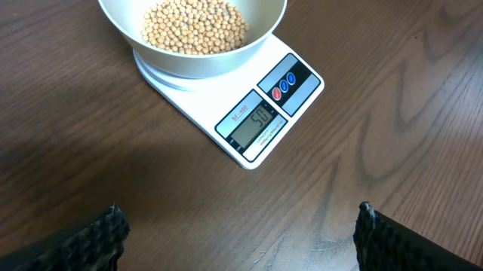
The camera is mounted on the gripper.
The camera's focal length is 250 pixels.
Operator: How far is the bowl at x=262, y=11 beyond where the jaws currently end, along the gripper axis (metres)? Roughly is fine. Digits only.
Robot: 0.22
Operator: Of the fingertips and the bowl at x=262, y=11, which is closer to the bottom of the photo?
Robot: the fingertips
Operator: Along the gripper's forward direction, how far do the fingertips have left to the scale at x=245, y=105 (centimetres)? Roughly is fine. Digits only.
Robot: 19
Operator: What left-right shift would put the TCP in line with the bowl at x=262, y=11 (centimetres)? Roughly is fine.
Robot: right by 2
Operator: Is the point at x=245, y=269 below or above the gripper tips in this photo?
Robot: below
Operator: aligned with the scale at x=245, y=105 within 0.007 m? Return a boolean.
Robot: false
